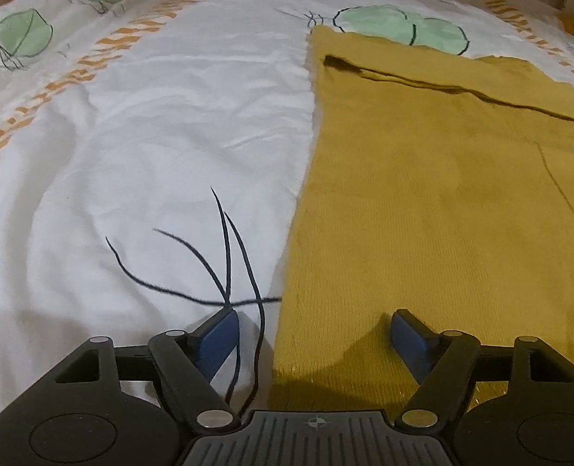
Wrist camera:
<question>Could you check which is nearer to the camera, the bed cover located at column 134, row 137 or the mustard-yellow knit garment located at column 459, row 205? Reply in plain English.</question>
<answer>Between the bed cover located at column 134, row 137 and the mustard-yellow knit garment located at column 459, row 205, the lens is nearest to the mustard-yellow knit garment.</answer>
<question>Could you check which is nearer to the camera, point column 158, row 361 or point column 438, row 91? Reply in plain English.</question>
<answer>Between point column 158, row 361 and point column 438, row 91, the lens is nearest to point column 158, row 361.</answer>
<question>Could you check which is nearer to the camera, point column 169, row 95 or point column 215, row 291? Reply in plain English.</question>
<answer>Between point column 169, row 95 and point column 215, row 291, the lens is nearest to point column 215, row 291.</answer>
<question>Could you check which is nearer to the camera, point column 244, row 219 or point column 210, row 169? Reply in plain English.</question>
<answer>Between point column 244, row 219 and point column 210, row 169, the lens is nearest to point column 244, row 219.</answer>
